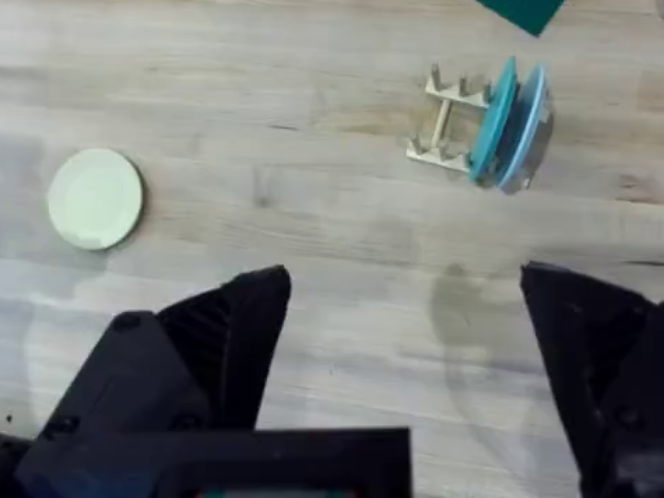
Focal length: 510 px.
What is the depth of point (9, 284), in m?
0.593
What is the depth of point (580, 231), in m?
0.507
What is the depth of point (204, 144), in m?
0.572
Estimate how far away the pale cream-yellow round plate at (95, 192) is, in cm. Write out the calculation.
Actual span ~ 11.8 cm
Edge pixels: (60, 235), (131, 164)
Span in pixels = sqrt((131 - 60)**2 + (235 - 164)**2) = 100 px
Distance from the camera = focal length * actual span / span in pixels = 510 * 11.8 / 100 = 60.2 cm
